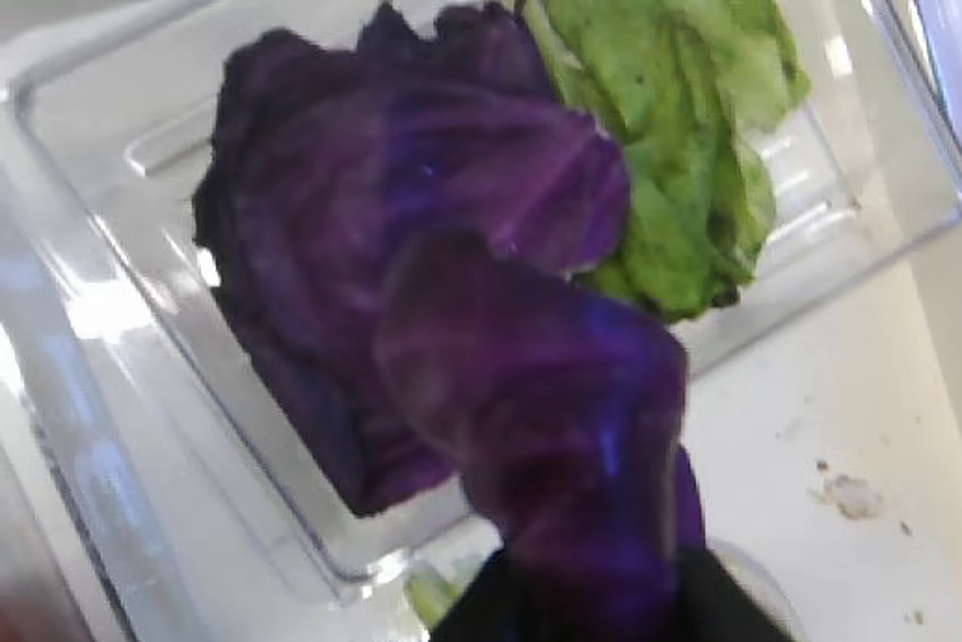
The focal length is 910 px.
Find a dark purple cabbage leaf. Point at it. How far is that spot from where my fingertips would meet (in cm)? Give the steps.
Where the fingertips would meet: pixel (605, 614), depth ≈ 12.1 cm
Dark purple cabbage leaf: pixel (348, 153), depth ≈ 21.0 cm
Forward = object depth − fingertip depth = 21.0 − 12.1 = 8.9 cm
Right of the fingertips ≈ -5.8 cm
Down from the fingertips ≈ -8.6 cm
Total distance = √(forward² + right² + down²) = √(8.9² + (-5.8)² + (-8.6)²) = 13.7 cm
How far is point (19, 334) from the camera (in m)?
0.233
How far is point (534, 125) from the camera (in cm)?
22.4
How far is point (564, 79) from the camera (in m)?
0.246
